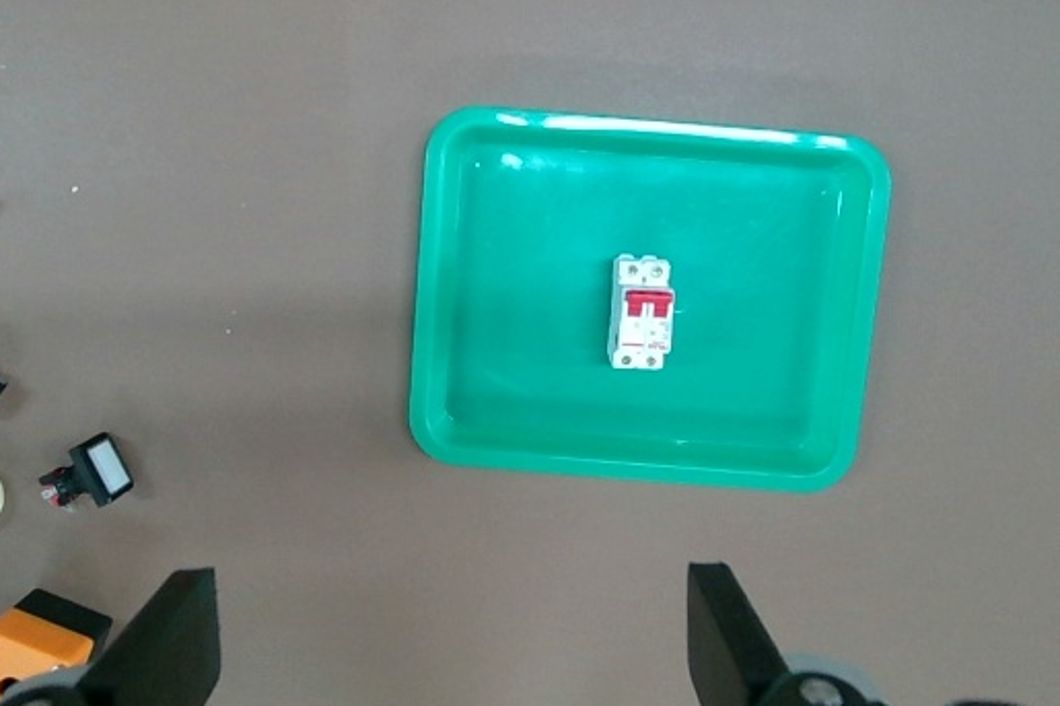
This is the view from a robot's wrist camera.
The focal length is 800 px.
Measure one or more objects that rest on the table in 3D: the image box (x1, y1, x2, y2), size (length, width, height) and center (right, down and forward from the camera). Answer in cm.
1. small black device: [39, 432, 134, 508], [6.3, 4.9, 3.0], [-34.6, 9.8, 61.8] cm

